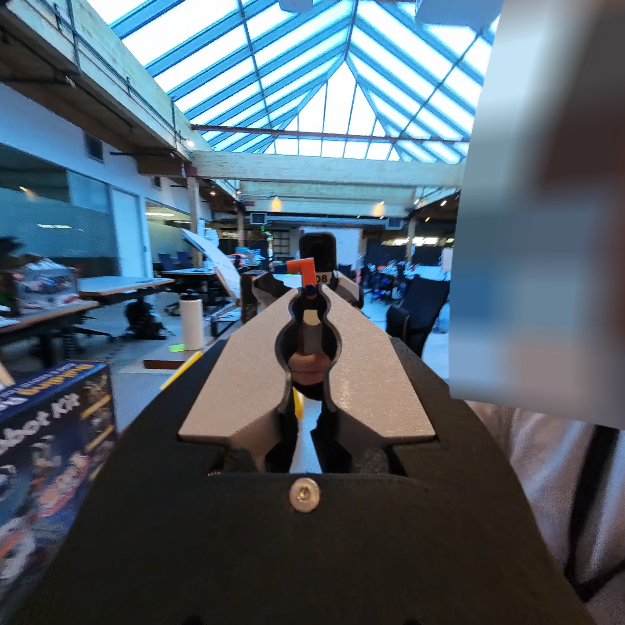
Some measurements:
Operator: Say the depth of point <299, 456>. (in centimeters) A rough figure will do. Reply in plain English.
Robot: In this image, the depth of point <299, 456> is roughly 51 cm.
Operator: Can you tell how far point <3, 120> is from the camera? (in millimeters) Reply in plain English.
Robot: The range from the camera to point <3, 120> is 3491 mm.
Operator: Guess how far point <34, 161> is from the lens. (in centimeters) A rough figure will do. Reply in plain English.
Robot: The estimated depth of point <34, 161> from the camera is 398 cm.
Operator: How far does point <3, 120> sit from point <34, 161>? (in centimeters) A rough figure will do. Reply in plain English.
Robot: As the crow flies, point <34, 161> to point <3, 120> is 56 cm.
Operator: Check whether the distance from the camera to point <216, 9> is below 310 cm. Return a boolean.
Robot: false
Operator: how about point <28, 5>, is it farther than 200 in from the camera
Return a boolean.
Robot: false
